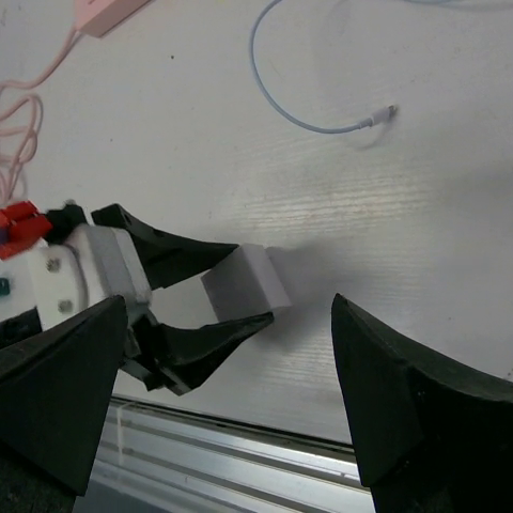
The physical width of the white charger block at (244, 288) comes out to 5.6 centimetres.
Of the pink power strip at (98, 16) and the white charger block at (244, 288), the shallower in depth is the white charger block.
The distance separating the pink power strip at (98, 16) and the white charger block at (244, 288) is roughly 34.3 centimetres.
